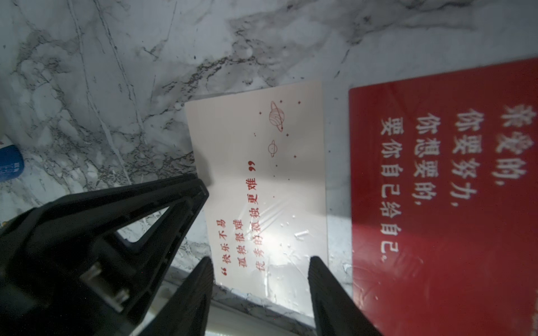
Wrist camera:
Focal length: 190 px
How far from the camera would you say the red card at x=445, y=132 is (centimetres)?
8.8 cm
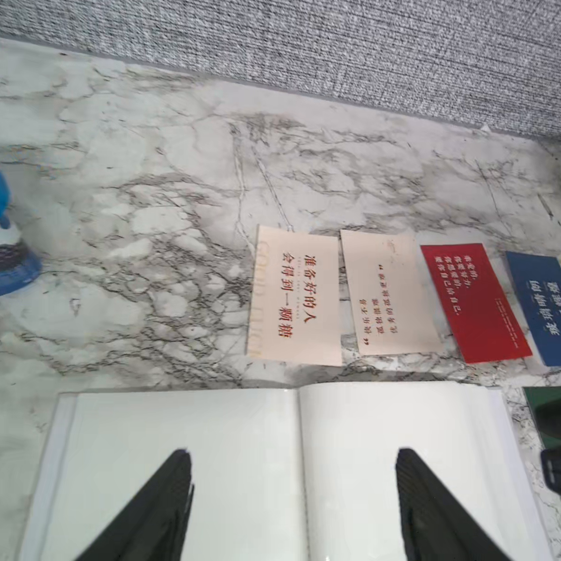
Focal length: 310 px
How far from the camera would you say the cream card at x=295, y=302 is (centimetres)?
31.5 cm
